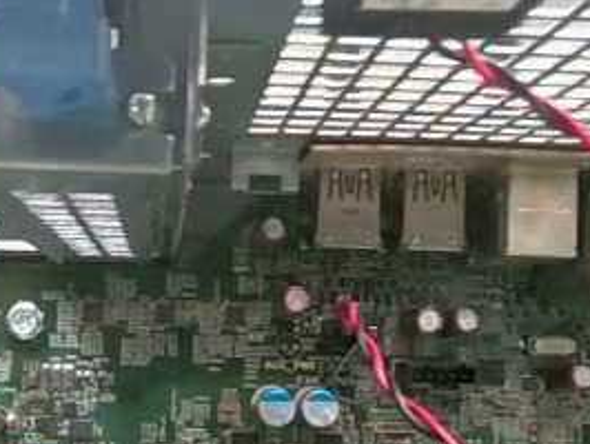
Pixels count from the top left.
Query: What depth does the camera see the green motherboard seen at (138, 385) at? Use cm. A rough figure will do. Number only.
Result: 19
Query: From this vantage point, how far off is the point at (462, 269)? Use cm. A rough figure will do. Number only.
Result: 20
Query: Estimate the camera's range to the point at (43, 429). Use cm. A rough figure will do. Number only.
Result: 18
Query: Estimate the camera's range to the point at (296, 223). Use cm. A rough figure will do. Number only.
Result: 19
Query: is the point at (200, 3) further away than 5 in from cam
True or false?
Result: False
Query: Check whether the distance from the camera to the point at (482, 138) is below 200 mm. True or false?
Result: True
